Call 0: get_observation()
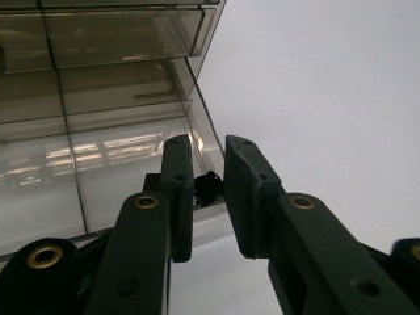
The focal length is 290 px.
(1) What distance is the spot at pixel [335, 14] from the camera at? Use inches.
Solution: 11.9
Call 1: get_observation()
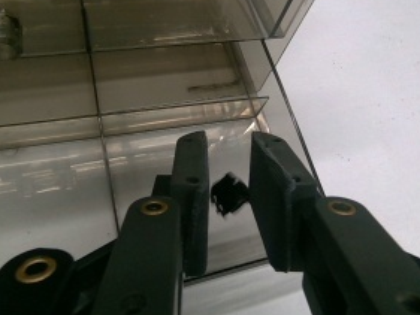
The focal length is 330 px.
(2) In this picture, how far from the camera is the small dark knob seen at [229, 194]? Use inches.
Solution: 4.7
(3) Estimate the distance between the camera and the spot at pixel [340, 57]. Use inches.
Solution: 7.6
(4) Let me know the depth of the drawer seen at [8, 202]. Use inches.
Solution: 4.7
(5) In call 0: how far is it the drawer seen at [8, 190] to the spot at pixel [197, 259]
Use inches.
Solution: 4.0
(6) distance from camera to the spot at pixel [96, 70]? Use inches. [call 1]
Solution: 6.0
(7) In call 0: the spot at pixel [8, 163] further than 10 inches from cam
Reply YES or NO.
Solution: NO.
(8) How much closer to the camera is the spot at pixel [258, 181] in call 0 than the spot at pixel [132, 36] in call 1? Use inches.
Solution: 1.2
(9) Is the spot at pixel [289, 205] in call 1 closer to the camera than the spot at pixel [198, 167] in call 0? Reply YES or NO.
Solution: YES.
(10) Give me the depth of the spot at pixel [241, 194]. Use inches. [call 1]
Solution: 4.7
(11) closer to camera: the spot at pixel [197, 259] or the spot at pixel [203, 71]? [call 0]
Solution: spot at pixel [197, 259]
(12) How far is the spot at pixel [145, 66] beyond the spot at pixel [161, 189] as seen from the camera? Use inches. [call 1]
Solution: 2.8
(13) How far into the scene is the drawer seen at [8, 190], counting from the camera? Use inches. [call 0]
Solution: 5.3
